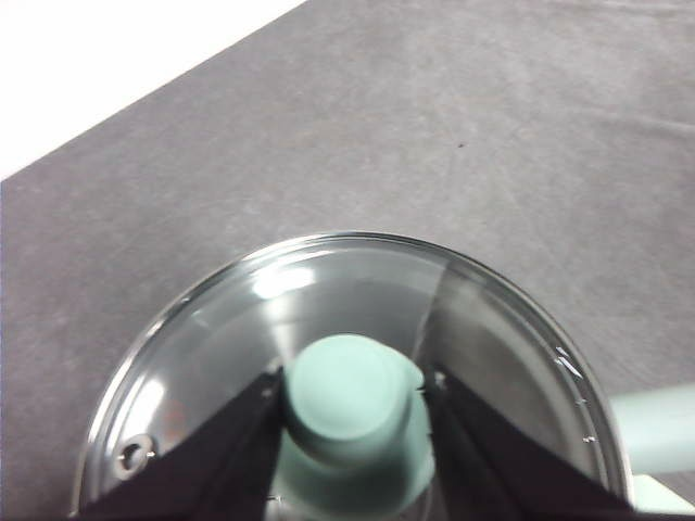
1. How far away from the viewer does the spot at pixel (245, 64) sit in meters?
~0.522 metres.
2. How far away from the viewer does the knob seen at (353, 407) sit in meters?
~0.112 metres.
3. How far away from the viewer does the spot at pixel (97, 479) sit in meters?
~0.148 metres.
4. How far away from the viewer does the spot at pixel (530, 316) sit in meters?
~0.173 metres.
5. How far away from the viewer does the spot at pixel (658, 21) sit in meters?
~0.545 metres.
6. How far away from the viewer does the spot at pixel (289, 290) sit in meters?
~0.187 metres.
